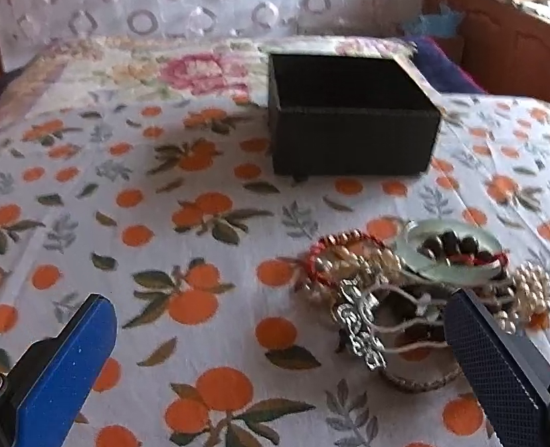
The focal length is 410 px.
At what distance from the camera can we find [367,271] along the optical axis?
21.3cm

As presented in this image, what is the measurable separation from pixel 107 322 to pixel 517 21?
6.279 ft

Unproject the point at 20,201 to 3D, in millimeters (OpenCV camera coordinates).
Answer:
(-200, -12, 276)

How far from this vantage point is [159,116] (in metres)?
0.38

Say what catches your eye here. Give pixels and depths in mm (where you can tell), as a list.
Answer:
- silver chain [357, 324]
- floral quilt [162, 66]: 1175 mm
- pale green bangle [447, 253]
- open black box [351, 121]: 281 mm

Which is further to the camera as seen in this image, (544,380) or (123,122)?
(123,122)

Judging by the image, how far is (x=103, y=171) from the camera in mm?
310

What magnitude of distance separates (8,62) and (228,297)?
7.717ft

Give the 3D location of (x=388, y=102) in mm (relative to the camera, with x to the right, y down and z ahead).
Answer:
(113, -119, 384)

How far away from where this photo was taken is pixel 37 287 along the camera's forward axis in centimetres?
22.0

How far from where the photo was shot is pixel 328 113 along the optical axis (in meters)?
0.28

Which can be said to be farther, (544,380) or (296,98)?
(296,98)

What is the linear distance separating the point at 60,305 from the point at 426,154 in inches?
11.05

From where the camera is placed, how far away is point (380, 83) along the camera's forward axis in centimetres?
38.3

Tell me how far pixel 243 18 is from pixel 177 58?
0.96 metres

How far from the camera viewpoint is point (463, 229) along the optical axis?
0.869 feet

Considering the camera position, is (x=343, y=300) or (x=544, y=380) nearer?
(x=544, y=380)

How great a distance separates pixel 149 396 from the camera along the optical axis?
0.18 m
